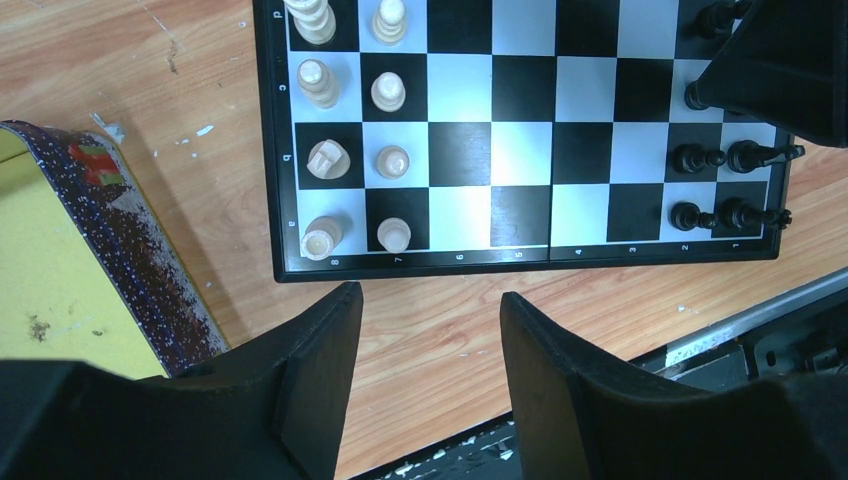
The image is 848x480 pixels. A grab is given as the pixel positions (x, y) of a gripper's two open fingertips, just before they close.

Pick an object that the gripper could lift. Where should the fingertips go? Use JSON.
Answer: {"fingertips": [[679, 242], [697, 191]]}

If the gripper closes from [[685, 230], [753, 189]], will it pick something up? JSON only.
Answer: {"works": false, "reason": "blocked"}

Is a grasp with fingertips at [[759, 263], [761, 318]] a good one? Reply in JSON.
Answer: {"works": false, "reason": "misses"}

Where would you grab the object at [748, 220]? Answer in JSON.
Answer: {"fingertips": [[750, 246], [752, 185]]}

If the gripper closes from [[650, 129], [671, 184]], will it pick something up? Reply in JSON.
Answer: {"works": false, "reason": "misses"}

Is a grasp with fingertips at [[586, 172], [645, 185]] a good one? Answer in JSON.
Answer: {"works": false, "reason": "misses"}

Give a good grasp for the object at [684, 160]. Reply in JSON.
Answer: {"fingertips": [[686, 132], [702, 188]]}

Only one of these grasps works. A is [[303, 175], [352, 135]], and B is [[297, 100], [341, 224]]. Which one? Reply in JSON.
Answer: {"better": "A", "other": "blocked"}

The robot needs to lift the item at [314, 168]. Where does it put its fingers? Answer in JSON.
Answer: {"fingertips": [[332, 200], [335, 119]]}

